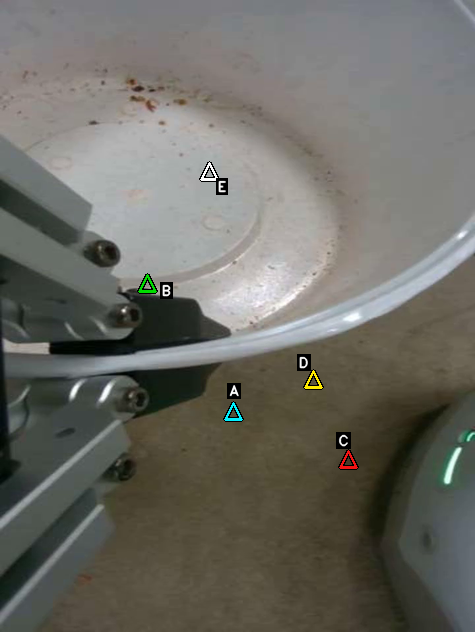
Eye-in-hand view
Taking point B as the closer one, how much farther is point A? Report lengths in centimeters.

53.1 centimetres, approximately.

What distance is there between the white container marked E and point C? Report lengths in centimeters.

They're about 62.4 centimetres apart.

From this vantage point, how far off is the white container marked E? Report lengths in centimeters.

I'd estimate 19.4 centimetres.

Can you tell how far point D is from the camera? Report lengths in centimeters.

The camera is 73.8 centimetres from point D.

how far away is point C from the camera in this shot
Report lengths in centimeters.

It's roughly 65.4 centimetres from the lens.

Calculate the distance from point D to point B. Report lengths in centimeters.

About 61.2 centimetres.

